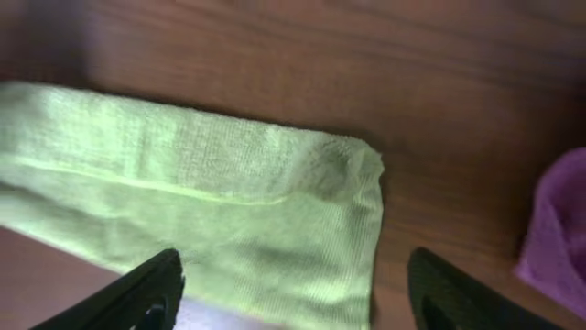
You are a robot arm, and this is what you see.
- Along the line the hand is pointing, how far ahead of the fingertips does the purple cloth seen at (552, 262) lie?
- about 1.7 in
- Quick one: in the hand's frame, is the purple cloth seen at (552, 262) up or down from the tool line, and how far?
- down: 1.4 in
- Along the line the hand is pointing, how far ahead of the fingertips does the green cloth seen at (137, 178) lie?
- about 4.3 in
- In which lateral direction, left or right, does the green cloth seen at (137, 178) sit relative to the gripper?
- left
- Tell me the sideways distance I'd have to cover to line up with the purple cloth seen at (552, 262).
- right: 5.2 in
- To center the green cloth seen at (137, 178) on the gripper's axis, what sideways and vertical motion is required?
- left: 4.2 in; down: 0.9 in
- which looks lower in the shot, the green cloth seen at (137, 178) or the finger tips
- the finger tips
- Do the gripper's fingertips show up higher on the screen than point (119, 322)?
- yes
